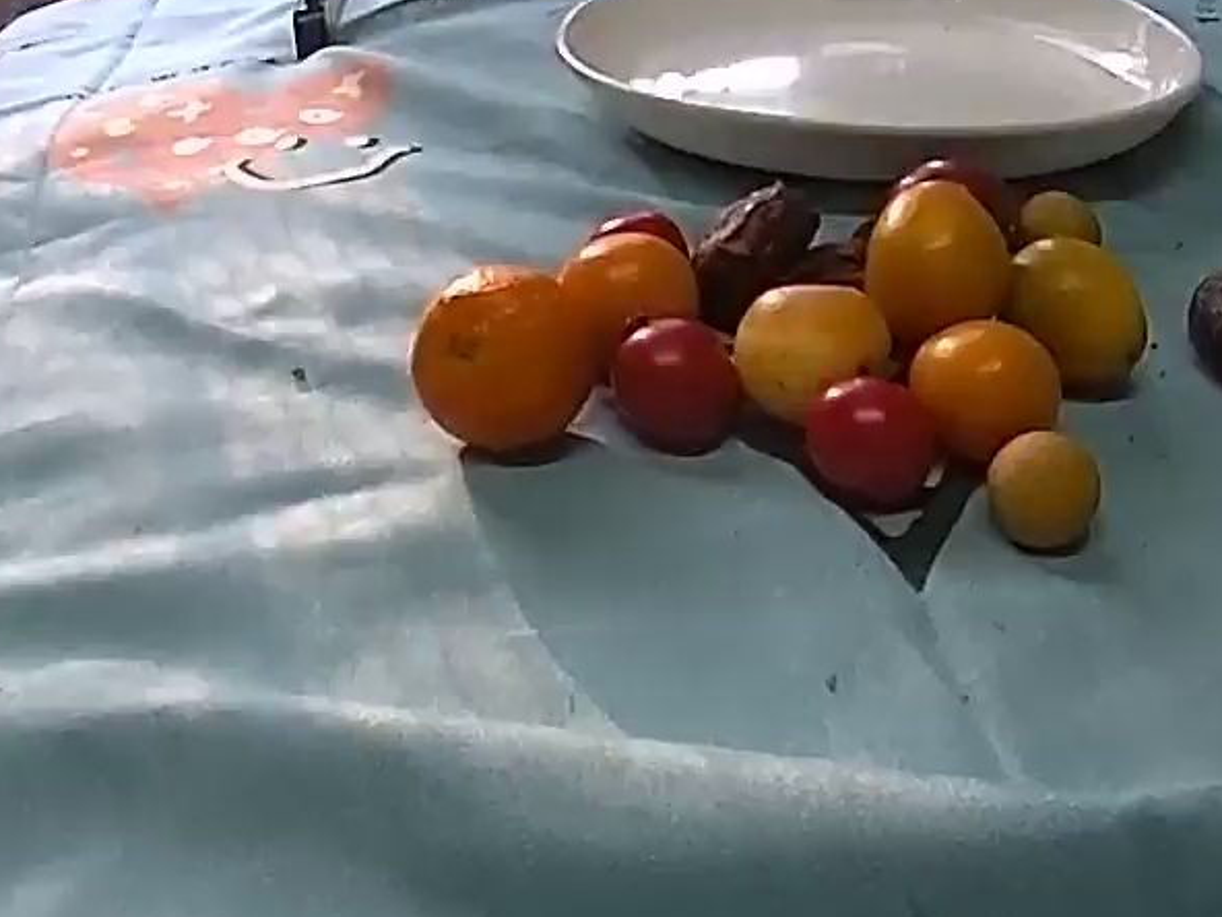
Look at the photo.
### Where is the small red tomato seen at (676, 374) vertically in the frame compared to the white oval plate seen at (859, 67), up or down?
Down

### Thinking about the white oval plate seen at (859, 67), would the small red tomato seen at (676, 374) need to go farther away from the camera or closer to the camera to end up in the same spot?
Farther

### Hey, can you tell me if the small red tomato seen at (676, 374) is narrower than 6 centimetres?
Yep

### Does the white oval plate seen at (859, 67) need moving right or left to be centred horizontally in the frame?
Left

